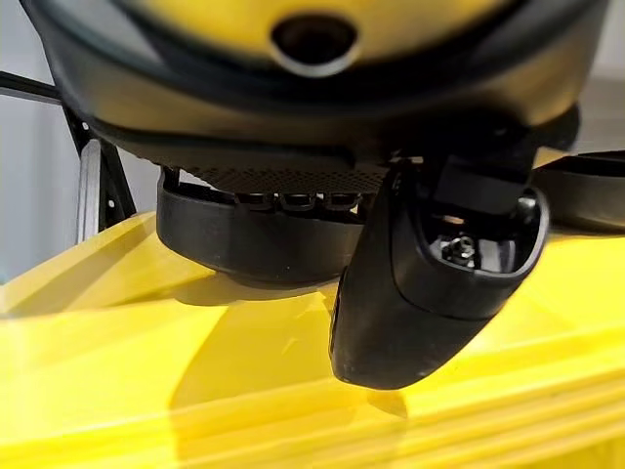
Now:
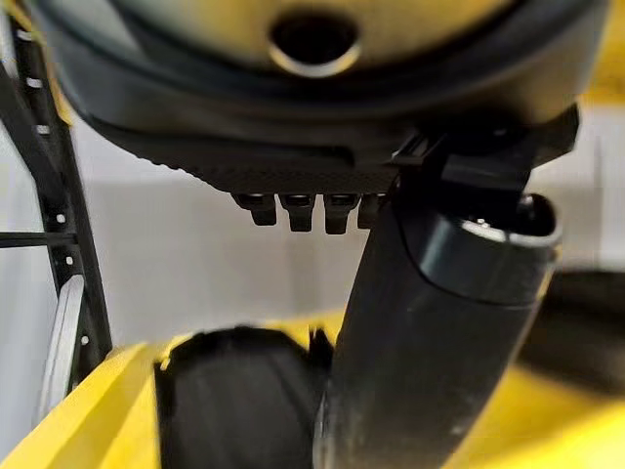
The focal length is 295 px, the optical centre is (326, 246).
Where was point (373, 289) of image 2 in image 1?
on the gripper
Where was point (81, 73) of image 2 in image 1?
on the gripper
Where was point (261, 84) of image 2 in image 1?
on the gripper
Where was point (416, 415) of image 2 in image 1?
on the gripper
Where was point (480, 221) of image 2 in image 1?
moved
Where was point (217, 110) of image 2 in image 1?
on the gripper
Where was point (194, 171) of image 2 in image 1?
on the gripper
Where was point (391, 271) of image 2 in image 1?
on the gripper
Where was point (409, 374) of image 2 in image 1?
on the gripper
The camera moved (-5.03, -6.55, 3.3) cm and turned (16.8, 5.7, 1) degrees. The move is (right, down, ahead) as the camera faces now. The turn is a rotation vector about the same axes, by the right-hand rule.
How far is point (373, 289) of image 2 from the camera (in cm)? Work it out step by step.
In image 1: it moves with the camera, so can't triangulate
Depth ≈ 7.2 cm
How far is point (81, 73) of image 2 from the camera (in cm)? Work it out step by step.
In image 1: it moves with the camera, so can't triangulate
Depth ≈ 4.8 cm
